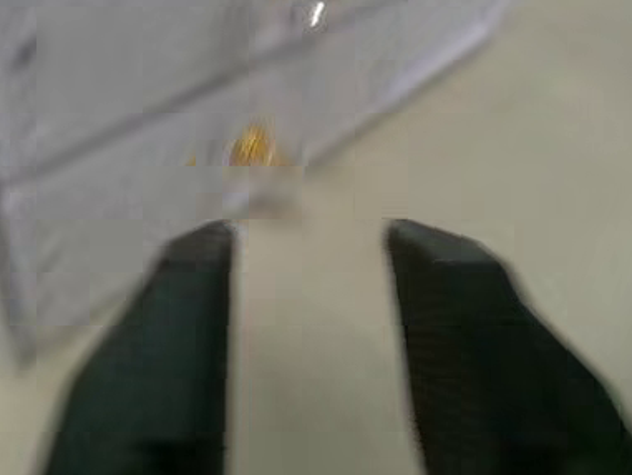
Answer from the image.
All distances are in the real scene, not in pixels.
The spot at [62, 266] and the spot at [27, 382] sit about 2.9 cm from each other.
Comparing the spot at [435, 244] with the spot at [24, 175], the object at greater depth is the spot at [24, 175].
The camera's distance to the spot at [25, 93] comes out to 11.2 cm.
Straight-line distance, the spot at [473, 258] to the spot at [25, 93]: 8.2 cm.
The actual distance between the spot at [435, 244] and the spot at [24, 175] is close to 8.2 cm.
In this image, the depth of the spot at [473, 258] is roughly 8.4 cm.
